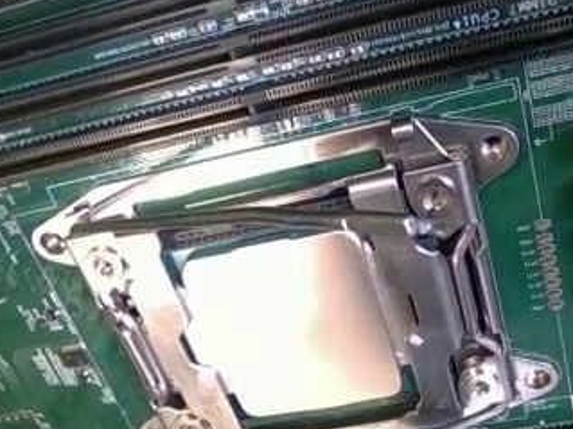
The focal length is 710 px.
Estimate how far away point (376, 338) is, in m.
0.148
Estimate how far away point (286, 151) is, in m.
0.136
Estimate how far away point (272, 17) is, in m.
0.123
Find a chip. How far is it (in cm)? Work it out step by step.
Position in the image: (290, 323)
Edge pixels: (193, 347), (383, 307)
Apparent span = sqrt((383 - 193)**2 + (347 - 307)**2) = 194 px
Real span ~ 4.3 cm
Depth = focal length * real span / apparent span = 710 * 4.3 / 194 = 15.7 cm
